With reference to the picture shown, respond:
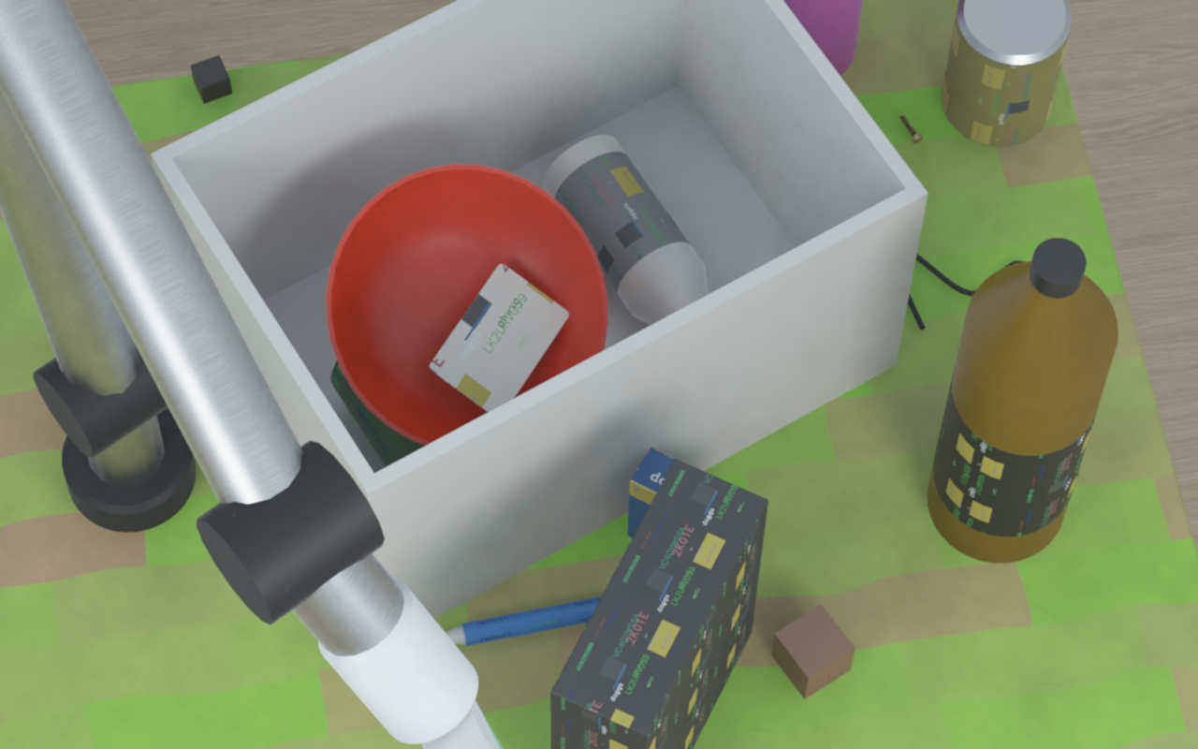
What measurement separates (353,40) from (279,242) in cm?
121.2

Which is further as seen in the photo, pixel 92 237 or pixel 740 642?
pixel 740 642

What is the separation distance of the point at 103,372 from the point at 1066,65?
1575 mm

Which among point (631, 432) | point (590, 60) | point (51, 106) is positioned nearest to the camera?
point (51, 106)

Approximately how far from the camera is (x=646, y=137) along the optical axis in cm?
232.5

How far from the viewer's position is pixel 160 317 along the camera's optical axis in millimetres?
1659

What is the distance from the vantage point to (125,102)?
233.7cm

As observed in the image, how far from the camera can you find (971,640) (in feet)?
7.101

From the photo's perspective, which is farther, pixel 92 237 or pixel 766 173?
pixel 766 173

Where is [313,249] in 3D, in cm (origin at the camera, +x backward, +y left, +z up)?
(-224.7, 18.4, 8.1)

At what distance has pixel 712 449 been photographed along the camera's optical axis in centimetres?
219.6

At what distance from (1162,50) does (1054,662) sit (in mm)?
1371

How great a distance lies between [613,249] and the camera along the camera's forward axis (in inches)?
87.82

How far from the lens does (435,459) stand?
6.480 ft

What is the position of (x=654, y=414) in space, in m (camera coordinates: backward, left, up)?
(-2.098, -0.034, -0.024)

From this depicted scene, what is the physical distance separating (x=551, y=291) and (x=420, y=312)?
0.083 metres

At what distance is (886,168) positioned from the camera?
2.071 metres
